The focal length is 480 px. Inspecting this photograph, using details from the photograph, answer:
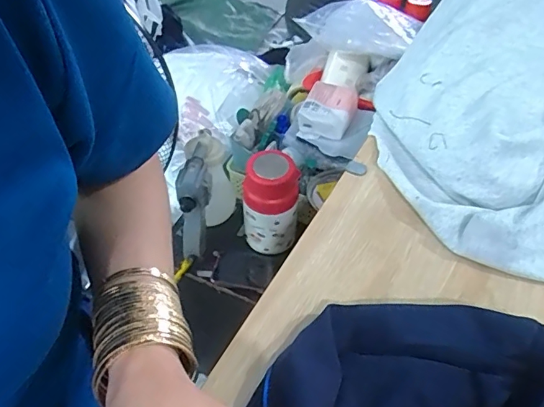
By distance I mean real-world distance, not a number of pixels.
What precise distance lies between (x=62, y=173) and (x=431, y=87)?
485mm

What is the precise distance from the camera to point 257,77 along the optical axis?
1536 mm

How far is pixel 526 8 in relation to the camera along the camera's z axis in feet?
1.905

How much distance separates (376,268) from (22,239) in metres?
0.341

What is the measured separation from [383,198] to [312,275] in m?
0.133

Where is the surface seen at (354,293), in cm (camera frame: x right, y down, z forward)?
(7.7, 8.4, 44.4)

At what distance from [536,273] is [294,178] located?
0.442 metres

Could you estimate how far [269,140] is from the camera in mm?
965

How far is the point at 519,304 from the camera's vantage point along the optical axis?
44.3 cm

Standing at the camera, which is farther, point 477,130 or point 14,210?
point 477,130

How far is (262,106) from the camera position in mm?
1015

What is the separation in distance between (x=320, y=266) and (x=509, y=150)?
0.216 m

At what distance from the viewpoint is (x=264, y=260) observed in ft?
3.048

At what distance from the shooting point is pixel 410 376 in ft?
1.200

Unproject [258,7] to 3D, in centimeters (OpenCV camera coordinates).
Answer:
(-7.8, -109.7, 266.6)

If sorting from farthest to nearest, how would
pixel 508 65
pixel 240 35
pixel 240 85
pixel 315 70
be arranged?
pixel 240 35 → pixel 240 85 → pixel 315 70 → pixel 508 65

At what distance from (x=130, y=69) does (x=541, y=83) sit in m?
0.447

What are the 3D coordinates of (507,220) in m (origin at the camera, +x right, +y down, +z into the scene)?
(0.215, 0.016, 0.436)

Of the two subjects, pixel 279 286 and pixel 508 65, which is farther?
pixel 508 65

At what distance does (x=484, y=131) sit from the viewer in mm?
476

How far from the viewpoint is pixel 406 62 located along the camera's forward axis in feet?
2.053

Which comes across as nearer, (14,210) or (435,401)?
(14,210)

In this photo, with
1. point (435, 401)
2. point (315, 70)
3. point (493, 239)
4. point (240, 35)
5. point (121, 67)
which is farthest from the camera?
point (240, 35)
